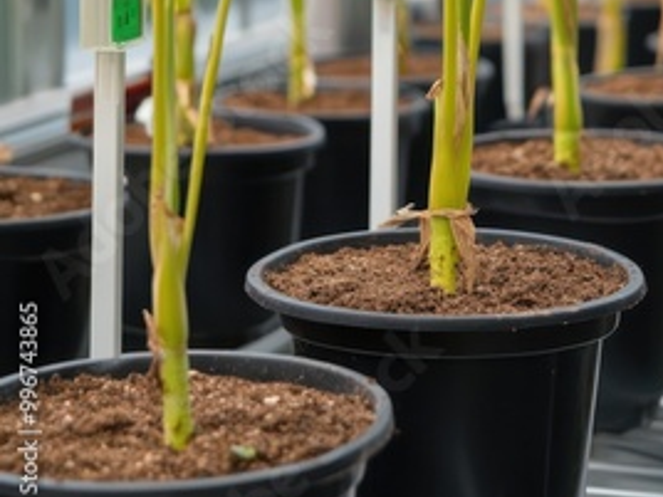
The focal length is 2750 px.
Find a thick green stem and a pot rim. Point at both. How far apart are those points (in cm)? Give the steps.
Thick green stem: at (166, 206), depth ≈ 158.8 cm
Pot rim: at (449, 322), depth ≈ 167.1 cm
Offset in the image plane ≈ 18.1 cm
Depth offset = 167.1 − 158.8 = 8.3 cm
Straight-line distance = √(offset in the image plane² + depth offset²) = √(18.1² + 8.3²) = 19.9 cm
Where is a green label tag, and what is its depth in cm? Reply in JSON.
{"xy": [127, 6], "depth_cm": 175.2}
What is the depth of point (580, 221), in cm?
210.3
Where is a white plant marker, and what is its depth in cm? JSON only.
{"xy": [110, 107], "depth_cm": 174.6}
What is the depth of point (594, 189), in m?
2.090
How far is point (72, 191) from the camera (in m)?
2.136
